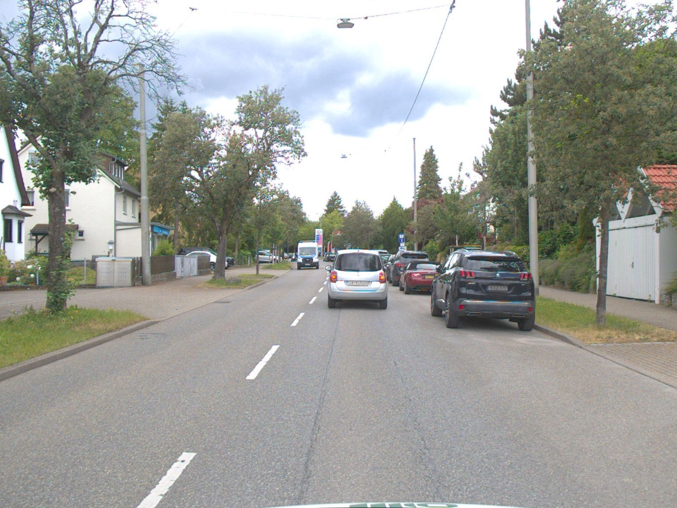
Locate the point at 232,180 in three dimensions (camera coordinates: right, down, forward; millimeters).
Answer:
(-4588, -3036, 29909)

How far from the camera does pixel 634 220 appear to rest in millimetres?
20210

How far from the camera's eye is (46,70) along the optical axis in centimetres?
1394

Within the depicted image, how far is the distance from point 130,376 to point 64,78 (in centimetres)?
774

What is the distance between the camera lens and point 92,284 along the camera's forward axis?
2968 centimetres

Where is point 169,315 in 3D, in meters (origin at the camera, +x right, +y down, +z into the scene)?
(-4.30, 1.50, 17.63)

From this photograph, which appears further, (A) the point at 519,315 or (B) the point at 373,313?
(B) the point at 373,313

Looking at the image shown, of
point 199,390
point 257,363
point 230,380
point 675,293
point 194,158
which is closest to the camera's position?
point 199,390

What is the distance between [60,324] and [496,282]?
8.68 metres

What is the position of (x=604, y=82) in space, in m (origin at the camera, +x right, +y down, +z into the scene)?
(5.18, -3.19, 13.07)

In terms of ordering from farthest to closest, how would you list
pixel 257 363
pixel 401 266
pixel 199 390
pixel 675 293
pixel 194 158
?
1. pixel 194 158
2. pixel 401 266
3. pixel 675 293
4. pixel 257 363
5. pixel 199 390

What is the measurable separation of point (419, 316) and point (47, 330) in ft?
27.3

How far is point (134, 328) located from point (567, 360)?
8612mm

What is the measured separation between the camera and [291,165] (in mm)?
31071

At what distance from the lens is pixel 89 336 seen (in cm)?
1256

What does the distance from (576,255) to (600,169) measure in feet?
49.6

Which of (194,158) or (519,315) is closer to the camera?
(519,315)

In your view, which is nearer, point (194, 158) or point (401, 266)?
point (401, 266)

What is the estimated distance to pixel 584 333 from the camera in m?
13.2

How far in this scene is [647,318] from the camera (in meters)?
15.2

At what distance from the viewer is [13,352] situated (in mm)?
10374

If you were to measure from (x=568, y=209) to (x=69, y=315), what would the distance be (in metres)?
10.8

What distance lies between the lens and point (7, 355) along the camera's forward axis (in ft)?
33.5
